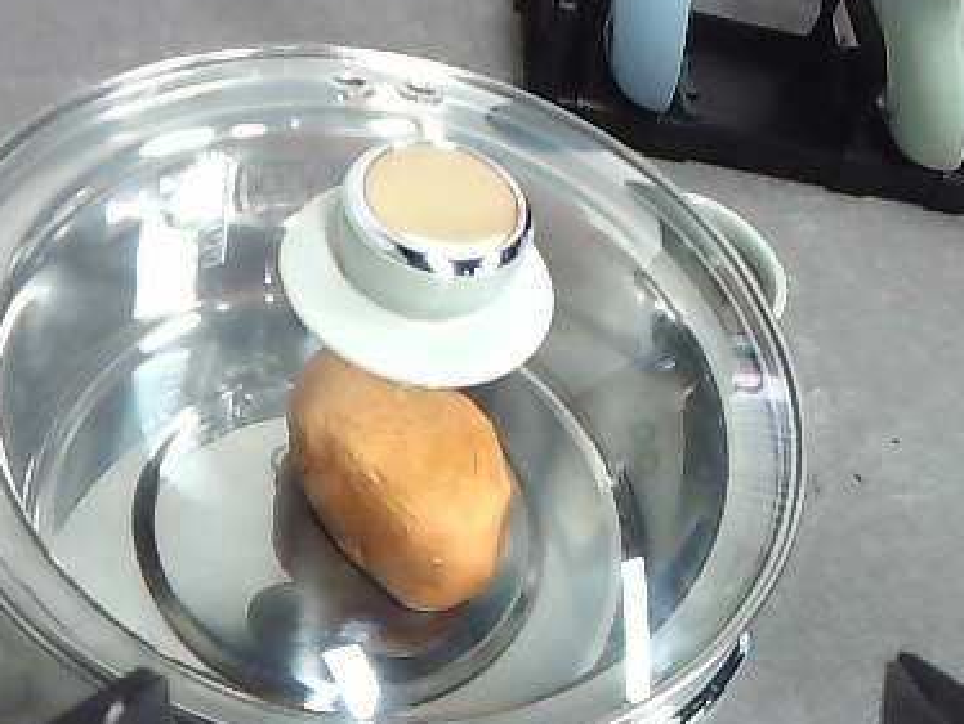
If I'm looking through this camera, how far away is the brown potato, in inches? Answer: 13.7
